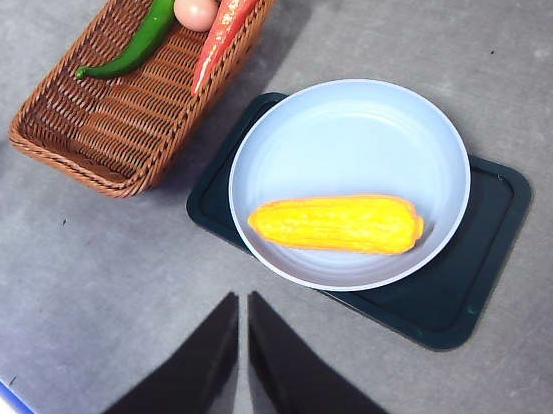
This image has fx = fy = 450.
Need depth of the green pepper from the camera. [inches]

20.7 inches

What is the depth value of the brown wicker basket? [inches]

19.8 inches

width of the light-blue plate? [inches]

7.7 inches

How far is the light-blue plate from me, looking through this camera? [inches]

16.8 inches

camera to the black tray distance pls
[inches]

13.6 inches

